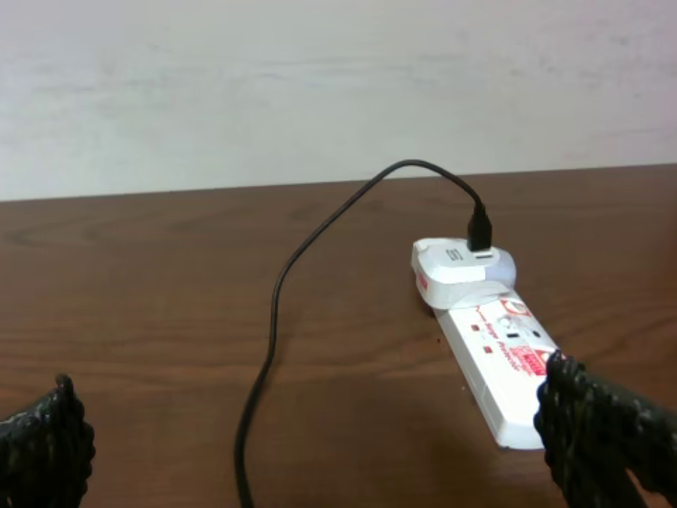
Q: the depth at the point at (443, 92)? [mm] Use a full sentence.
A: The depth of the point at (443, 92) is 571 mm.
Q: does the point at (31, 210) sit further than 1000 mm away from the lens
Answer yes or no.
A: no
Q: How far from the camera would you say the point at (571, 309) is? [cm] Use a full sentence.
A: The estimated depth of the point at (571, 309) from the camera is 38.7 cm.
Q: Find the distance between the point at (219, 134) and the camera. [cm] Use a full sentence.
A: The range from the camera to the point at (219, 134) is 56.1 cm.
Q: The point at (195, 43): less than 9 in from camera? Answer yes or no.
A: no
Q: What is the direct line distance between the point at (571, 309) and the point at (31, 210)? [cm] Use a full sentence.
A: Going straight from the point at (571, 309) to the point at (31, 210) covers 61.1 cm.
